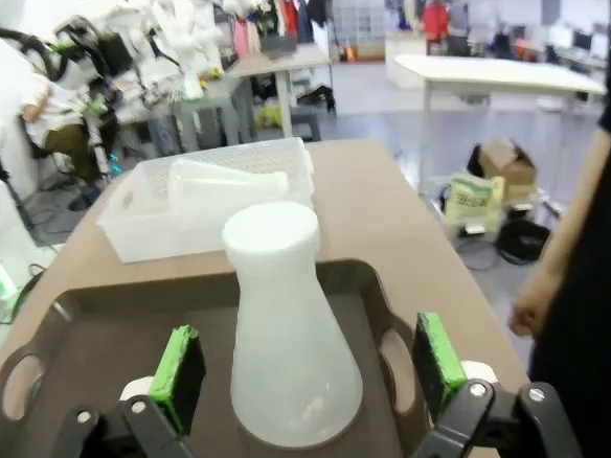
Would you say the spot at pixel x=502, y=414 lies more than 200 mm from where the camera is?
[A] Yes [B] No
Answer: [B] No
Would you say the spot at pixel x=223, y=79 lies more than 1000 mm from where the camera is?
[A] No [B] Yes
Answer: [B] Yes
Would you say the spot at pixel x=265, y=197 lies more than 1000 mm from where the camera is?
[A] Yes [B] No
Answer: [B] No
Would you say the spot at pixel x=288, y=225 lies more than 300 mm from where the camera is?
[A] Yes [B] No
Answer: [B] No
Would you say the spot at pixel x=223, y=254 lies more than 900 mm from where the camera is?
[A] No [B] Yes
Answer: [A] No
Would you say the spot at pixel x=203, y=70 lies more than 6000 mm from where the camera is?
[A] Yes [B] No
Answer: [B] No
